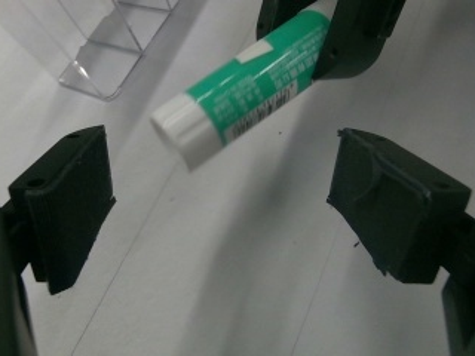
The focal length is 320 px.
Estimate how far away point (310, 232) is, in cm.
15.2
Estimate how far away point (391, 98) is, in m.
0.168
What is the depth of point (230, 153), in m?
0.180
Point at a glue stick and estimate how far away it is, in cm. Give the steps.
Location: (210, 114)
Edges: (168, 143), (325, 34)
Size in the image = sqrt((325 - 168)**2 + (143 - 34)**2) = 191 px
Physical size ~ 6.7 cm
Distance = focal length * physical size / size in the image = 320 * 6.7 / 191 = 11.2 cm
